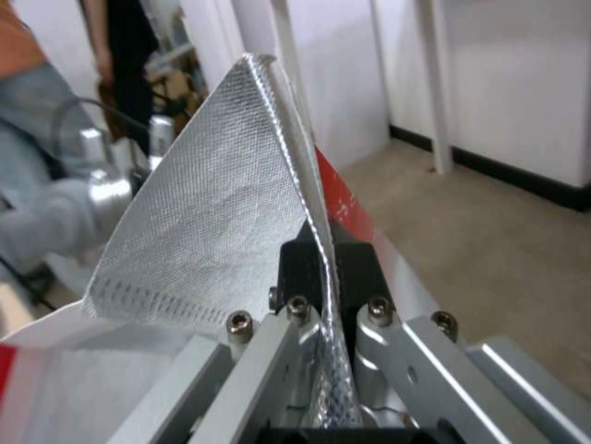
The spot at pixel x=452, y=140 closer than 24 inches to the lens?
Nope.
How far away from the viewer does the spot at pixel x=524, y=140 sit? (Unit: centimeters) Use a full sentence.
Looking through the camera, the spot at pixel x=524, y=140 is about 86.3 centimeters away.
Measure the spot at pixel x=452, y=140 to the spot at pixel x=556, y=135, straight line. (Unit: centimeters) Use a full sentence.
The segment joining the spot at pixel x=452, y=140 and the spot at pixel x=556, y=135 has a length of 38.6 centimeters.
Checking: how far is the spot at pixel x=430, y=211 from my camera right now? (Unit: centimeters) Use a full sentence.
Looking through the camera, the spot at pixel x=430, y=211 is about 100.6 centimeters away.
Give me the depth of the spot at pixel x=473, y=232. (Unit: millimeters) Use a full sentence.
The z-distance from the camera to the spot at pixel x=473, y=232 is 860 millimeters.
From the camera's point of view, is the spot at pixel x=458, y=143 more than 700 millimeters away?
Yep.
